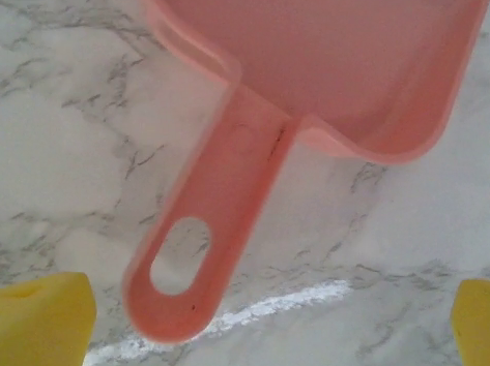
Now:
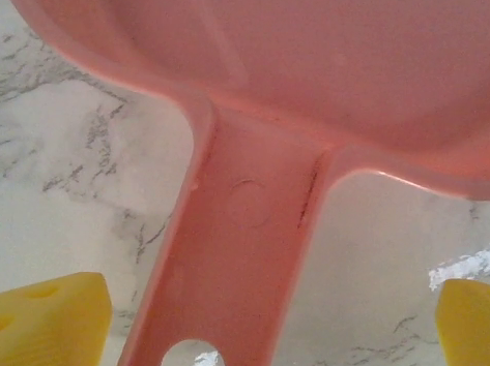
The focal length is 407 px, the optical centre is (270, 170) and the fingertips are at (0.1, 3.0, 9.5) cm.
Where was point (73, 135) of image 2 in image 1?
[97, 70]
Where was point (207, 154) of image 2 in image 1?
[234, 101]
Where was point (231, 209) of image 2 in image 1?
[232, 140]
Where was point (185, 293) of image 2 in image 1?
[200, 186]
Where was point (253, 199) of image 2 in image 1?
[245, 137]
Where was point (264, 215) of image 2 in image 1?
[250, 149]
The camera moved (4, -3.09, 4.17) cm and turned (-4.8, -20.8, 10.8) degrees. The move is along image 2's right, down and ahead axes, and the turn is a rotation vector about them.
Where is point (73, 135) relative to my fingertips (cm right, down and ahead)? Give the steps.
In image 1: (97, 70)
Lens distortion: small
Without the rotation = (97, 70) rotated by (4.8, 20.8, -10.8) degrees = (234, 62)
Shift in x = 234 - 73 = 161 px
Pixels from centre = 234 - 270 = -36 px
Depth = (focal length × move right - pixels from centre × move ahead) / shift = (407 × 4 - (-36) × 4.17) / 161 = (1628 - (-150.12)) / 161 = 1778.12 / 161 = 11.0 cm
Right of the camera = (x - centre x) × depth / focal length = (73 - 270) × 11.0 / 407 = -5.3 cm
Down from the camera = (y - centre y) × depth / focal length = (135 - 170) × 11.0 / 407 = -0.9 cm
From the fingertips = (right, down, depth) - fingertips = (-5.3, -0.9, 11.0) - (0.1, 3.0, 9.5) = (-5.4, -3.9, 1.5) cm
Would closing now pinch that exact spot? no
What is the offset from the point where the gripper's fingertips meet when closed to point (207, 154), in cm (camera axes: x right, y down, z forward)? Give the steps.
In image 1: (234, 101)
Lens distortion: small
Without the rotation = (234, 101) rotated by (4.8, 20.8, -10.8) degrees = (368, 57)
Shift in x = 368 - 207 = 161 px
Pixels from centre = 368 - 270 = 98 px
Depth = (focal length × move right - pixels from centre × move ahead) / shift = (407 × 4 - 98 × 4.17) / 161 = (1628 - 408.66) / 161 = 1219.34 / 161 = 7.6 cm
Right of the camera = (x - centre x) × depth / focal length = (207 - 270) × 7.6 / 407 = -1.2 cm
Down from the camera = (y - centre y) × depth / focal length = (154 - 170) × 7.6 / 407 = -0.3 cm
From the fingertips = (right, down, depth) - fingertips = (-1.2, -0.3, 7.6) - (0.1, 3.0, 9.5) = (-1.3, -3.3, -1.9) cm
Would closing now pinch that exact spot? no
